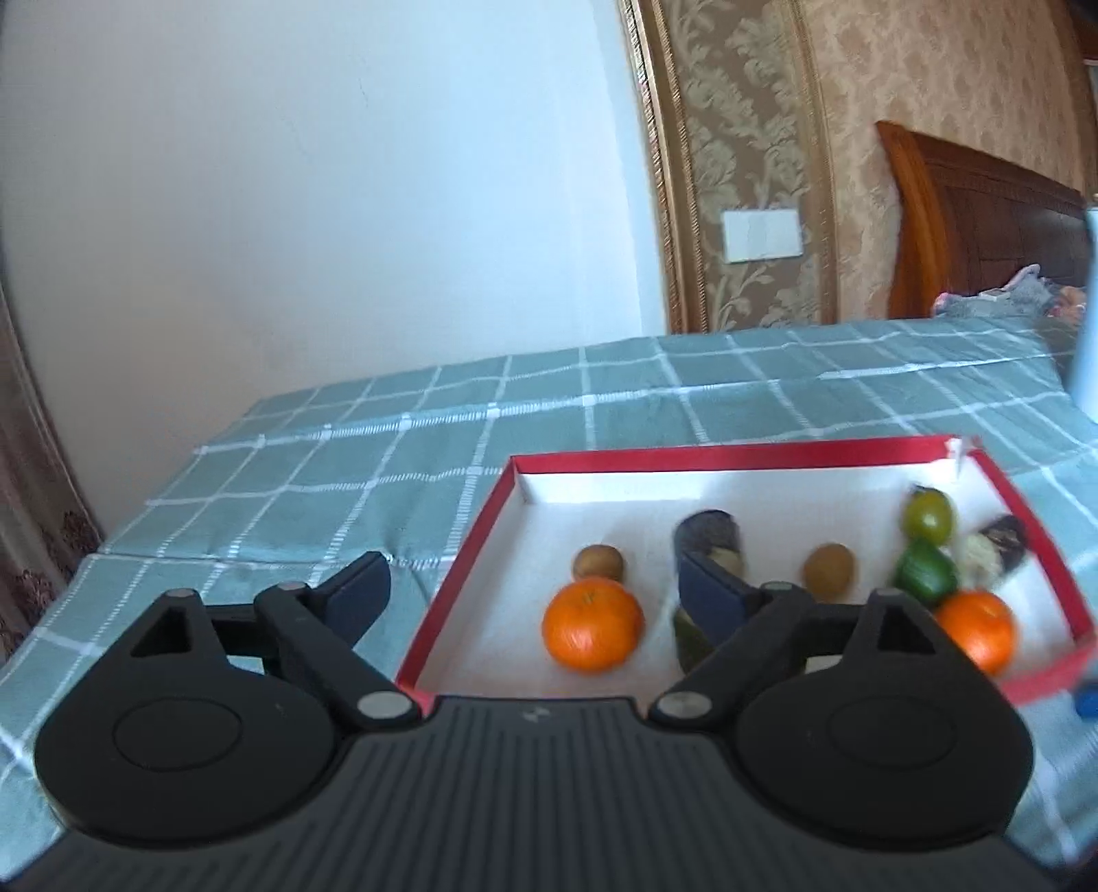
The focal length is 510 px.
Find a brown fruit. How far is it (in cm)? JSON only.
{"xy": [604, 562], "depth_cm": 24.8}
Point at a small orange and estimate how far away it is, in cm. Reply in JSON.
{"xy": [592, 624], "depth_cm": 19.8}
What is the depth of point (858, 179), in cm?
85.3
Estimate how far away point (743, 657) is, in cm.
6.5
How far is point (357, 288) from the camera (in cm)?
78.1
